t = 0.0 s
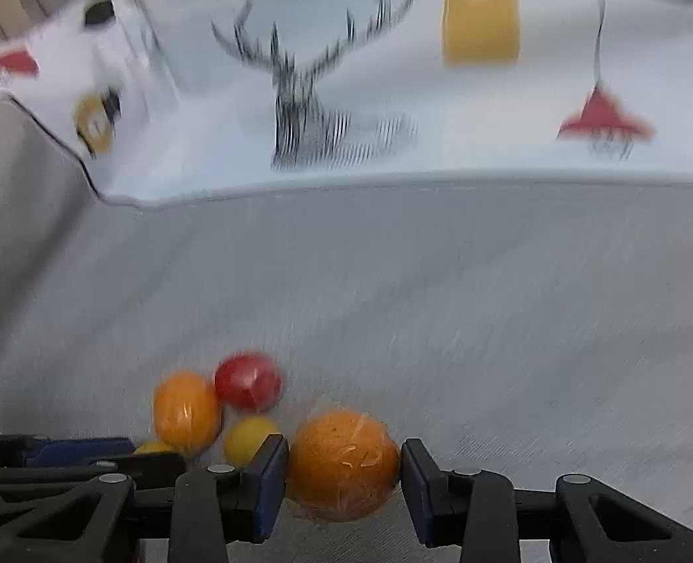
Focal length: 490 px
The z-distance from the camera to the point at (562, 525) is 7.4 centimeters.
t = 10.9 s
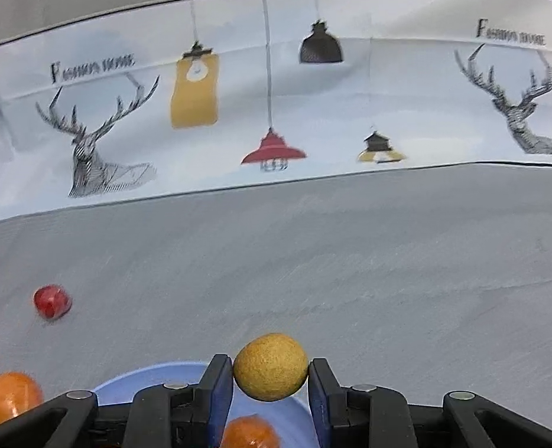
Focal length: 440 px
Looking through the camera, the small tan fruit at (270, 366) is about 13.2 centimeters away.
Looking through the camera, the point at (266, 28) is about 55.4 centimeters away.
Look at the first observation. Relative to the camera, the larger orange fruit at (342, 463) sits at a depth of 12.3 centimeters.
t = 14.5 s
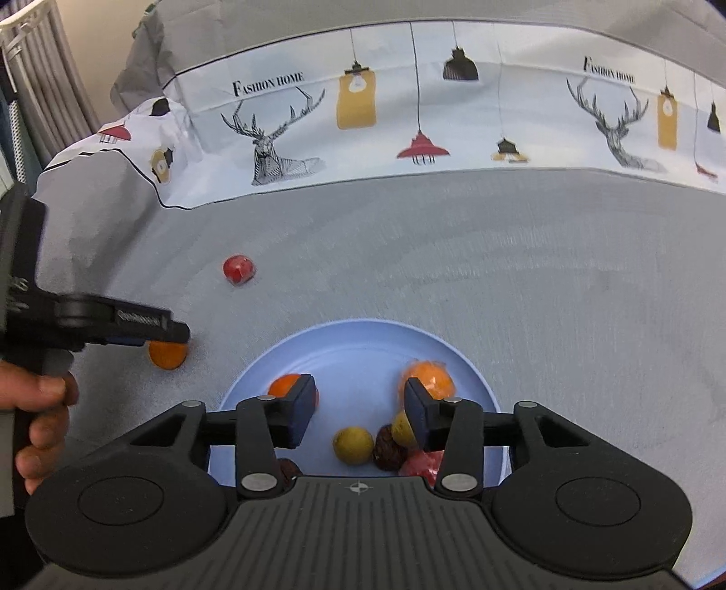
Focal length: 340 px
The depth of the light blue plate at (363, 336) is 26.6 centimeters.
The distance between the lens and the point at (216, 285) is 35.6 centimeters.
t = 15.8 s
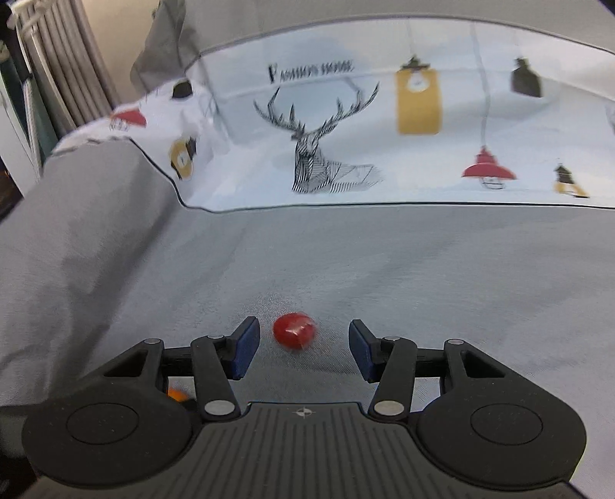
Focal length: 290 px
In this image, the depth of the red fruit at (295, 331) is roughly 21.7 centimeters.
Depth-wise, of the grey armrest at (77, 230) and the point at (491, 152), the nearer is the grey armrest at (77, 230).
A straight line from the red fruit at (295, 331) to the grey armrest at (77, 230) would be 24.9 centimeters long.
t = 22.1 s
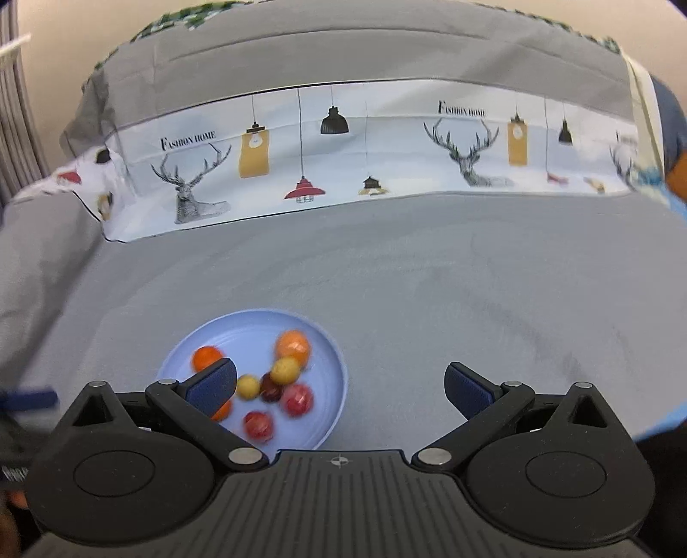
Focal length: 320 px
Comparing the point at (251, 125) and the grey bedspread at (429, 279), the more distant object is the point at (251, 125).
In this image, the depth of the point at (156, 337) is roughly 36.7 centimeters.
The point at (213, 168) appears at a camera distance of 60.9 centimeters.
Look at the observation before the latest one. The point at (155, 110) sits 36.3 centimeters from the camera.
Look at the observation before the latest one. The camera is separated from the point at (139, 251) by 31.6 centimeters.
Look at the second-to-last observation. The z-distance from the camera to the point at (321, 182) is 38.5 centimeters.
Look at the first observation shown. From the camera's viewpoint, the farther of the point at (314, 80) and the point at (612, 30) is the point at (314, 80).
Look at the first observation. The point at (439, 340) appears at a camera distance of 24.6 centimeters.
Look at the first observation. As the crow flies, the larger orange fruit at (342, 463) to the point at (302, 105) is 35.4 centimeters.
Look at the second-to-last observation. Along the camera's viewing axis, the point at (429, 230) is 28.3 centimeters out.
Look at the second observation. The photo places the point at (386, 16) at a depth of 53.9 centimeters.
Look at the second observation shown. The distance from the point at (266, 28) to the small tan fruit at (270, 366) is 52.3 centimeters.
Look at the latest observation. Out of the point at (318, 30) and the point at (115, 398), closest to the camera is the point at (115, 398).
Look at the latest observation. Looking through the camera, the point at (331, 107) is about 58.5 centimeters away.
